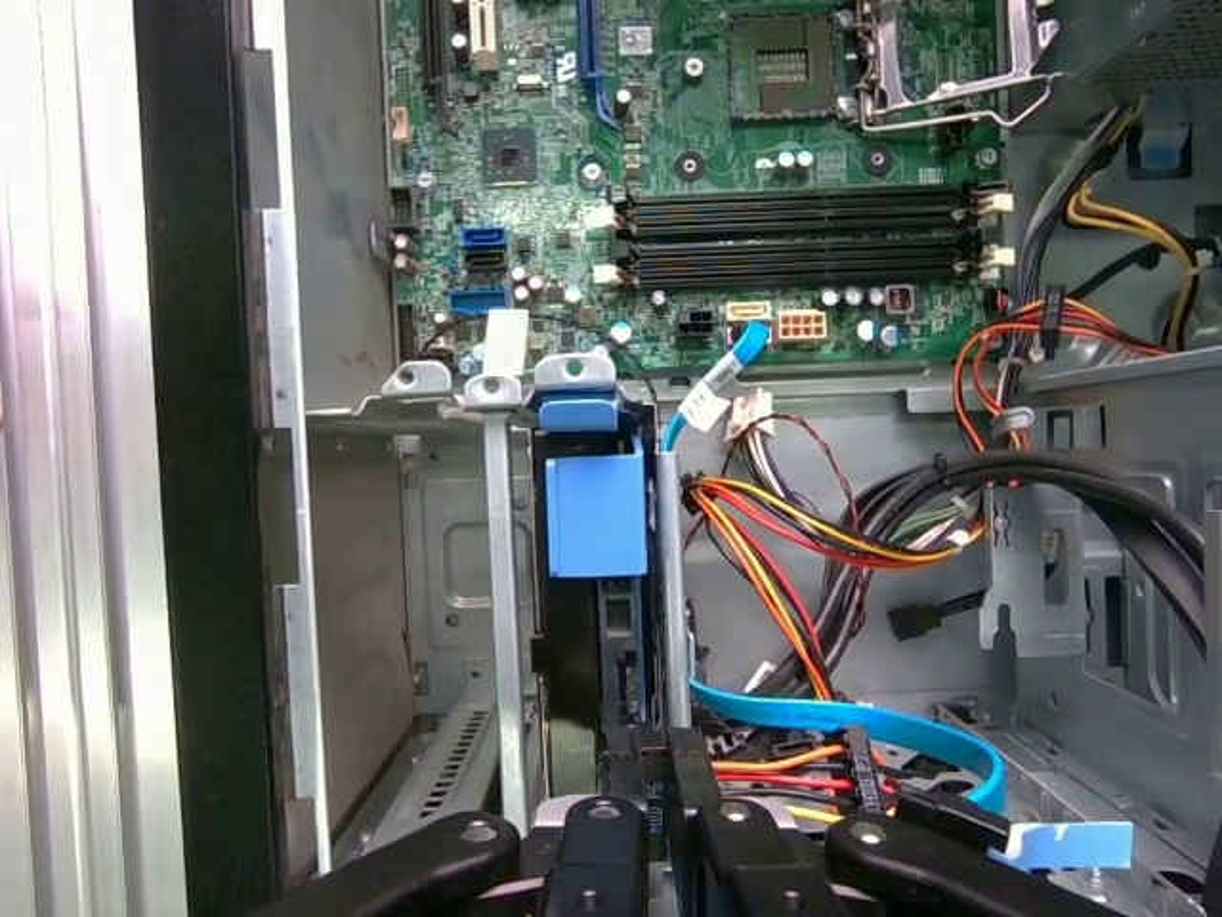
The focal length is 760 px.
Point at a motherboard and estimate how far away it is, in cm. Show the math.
Location: (655, 176)
Opposite edges: (392, 187), (995, 187)
Size in pixels = 995 - 392 = 603 px
Physical size ~ 23.6 cm
Depth = focal length * physical size / size in pixels = 760 * 23.6 / 603 = 29.7 cm
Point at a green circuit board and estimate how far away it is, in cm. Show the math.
Location: (455, 180)
Opposite edges: (392, 184), (957, 184)
Size in pixels = 957 - 392 = 565 px
Physical size ~ 22.6 cm
Depth = focal length * physical size / size in pixels = 760 * 22.6 / 565 = 30.4 cm
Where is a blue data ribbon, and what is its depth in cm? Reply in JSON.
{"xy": [940, 740], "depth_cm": 17.9}
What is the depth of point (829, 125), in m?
0.303
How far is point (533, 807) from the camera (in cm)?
17.1
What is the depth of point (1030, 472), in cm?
24.8
